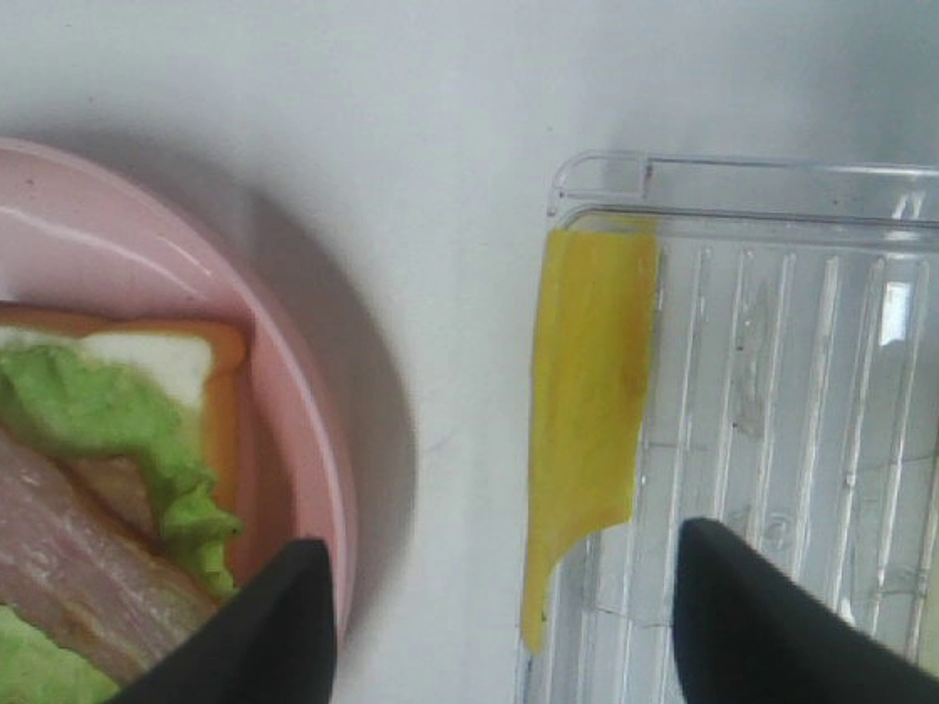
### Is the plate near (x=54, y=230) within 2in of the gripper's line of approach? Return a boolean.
false

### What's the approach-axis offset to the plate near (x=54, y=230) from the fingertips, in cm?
14.1

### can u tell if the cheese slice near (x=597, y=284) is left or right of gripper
right

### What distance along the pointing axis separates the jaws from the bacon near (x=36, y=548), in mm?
98

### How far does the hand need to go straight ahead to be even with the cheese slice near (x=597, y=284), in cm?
8.3

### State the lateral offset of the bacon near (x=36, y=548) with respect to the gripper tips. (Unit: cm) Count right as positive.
-12.0

